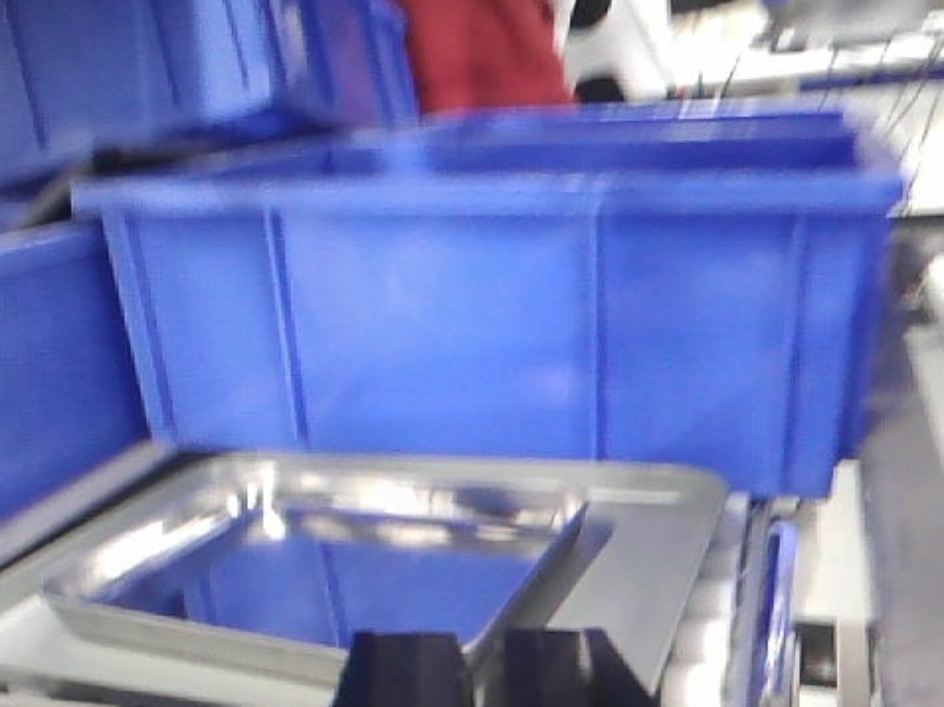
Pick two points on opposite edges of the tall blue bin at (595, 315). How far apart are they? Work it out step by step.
True size ≈ 43.1 cm
Edges: (126, 320), (874, 313)
Apparent size = sqrt((874 - 126)^2 + (320 - 313)^2) = 748 px
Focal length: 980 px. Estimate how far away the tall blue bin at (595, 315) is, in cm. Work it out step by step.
Depth = focal length * true size / apparent size = 980 * 43.1 / 748 = 56.5 cm
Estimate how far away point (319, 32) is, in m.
0.91
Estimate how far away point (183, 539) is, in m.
0.55
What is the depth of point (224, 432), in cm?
62.5
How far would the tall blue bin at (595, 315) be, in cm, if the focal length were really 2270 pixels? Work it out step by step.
Depth = focal length * true size / apparent size = 2270 * 43.1 / 748 = 130.8 cm
